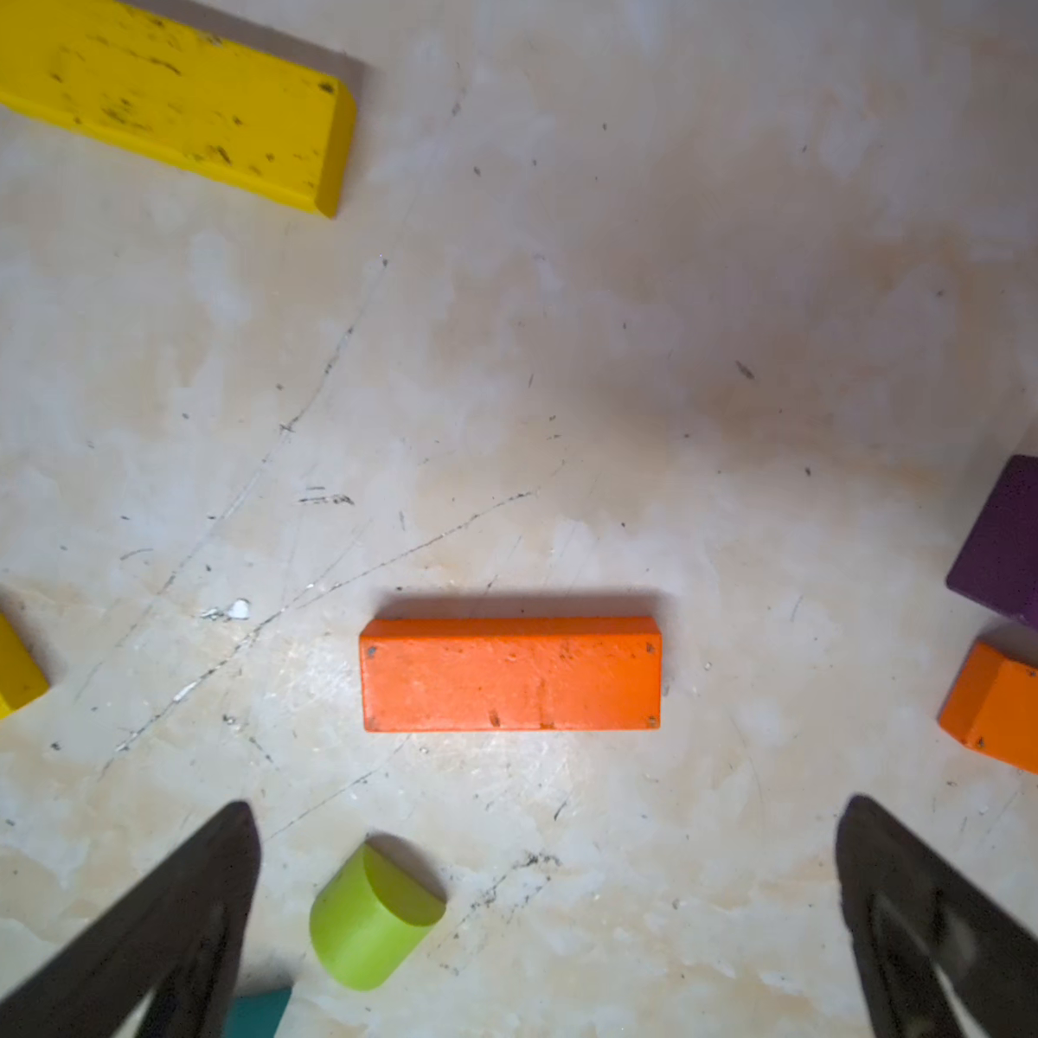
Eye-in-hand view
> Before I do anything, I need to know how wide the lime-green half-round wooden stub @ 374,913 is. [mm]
Around 34 millimeters.
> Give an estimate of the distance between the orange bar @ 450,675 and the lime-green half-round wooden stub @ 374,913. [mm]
Around 79 millimeters.
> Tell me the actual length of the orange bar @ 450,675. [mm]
Around 89 millimeters.
